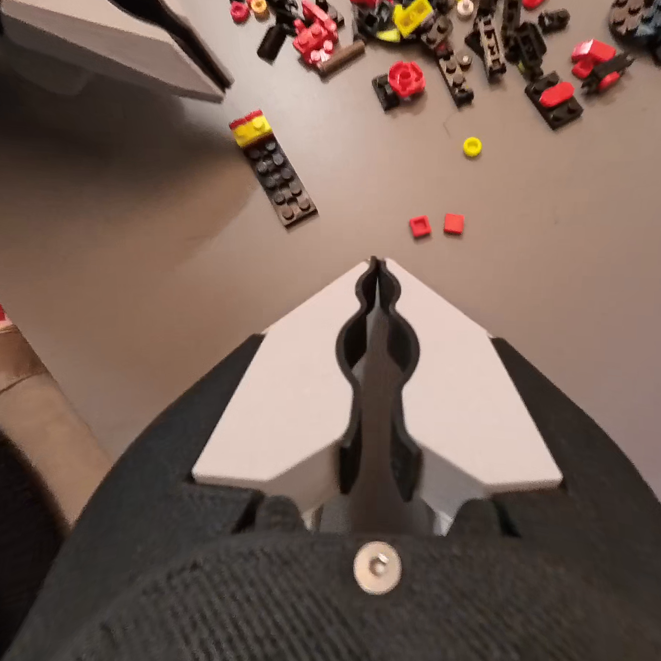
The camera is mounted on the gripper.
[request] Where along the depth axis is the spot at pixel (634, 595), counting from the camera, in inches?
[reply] 1.9
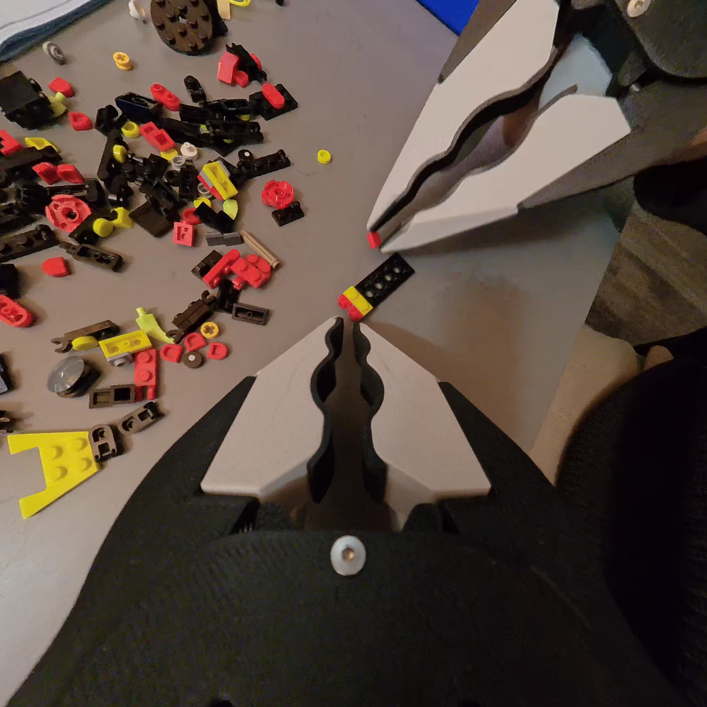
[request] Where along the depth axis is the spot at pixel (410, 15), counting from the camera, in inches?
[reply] 9.2
